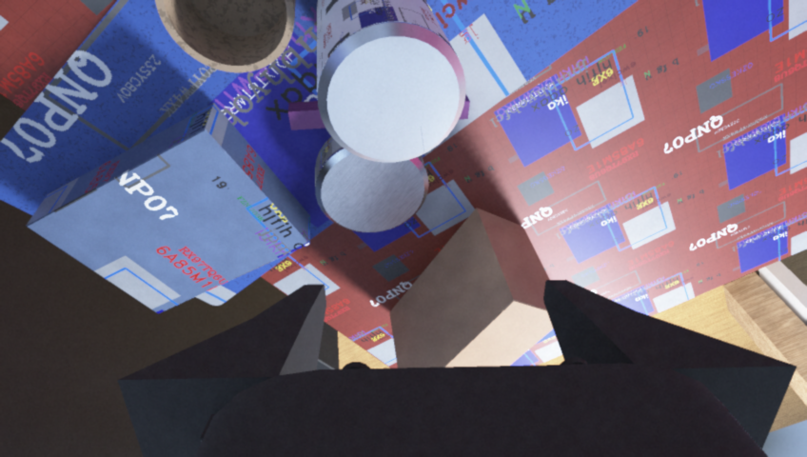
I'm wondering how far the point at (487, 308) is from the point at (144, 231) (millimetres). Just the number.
262

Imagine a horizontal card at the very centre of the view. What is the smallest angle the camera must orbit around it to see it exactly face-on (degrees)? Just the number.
43

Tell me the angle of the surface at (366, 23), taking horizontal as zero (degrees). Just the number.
89

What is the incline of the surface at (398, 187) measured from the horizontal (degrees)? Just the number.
0

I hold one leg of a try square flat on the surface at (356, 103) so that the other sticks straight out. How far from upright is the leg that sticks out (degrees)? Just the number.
0

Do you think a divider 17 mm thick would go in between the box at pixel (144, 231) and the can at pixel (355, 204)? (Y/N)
Y

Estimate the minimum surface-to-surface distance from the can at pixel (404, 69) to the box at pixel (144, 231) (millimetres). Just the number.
88

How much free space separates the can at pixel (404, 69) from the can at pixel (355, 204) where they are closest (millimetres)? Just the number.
41

